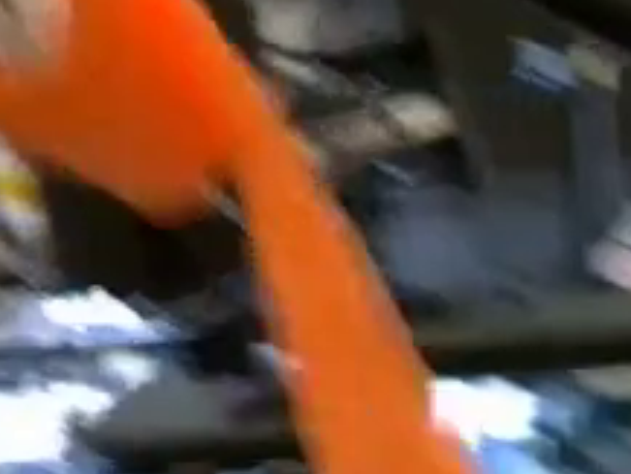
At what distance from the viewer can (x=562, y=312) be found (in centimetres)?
115.2

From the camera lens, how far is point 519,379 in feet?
3.413

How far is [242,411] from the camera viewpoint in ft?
3.394

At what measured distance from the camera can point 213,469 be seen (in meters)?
0.981

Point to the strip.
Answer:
(370, 394)

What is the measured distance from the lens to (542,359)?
104.1 cm

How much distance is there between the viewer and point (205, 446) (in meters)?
0.978

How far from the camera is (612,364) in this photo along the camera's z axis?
1.042 m
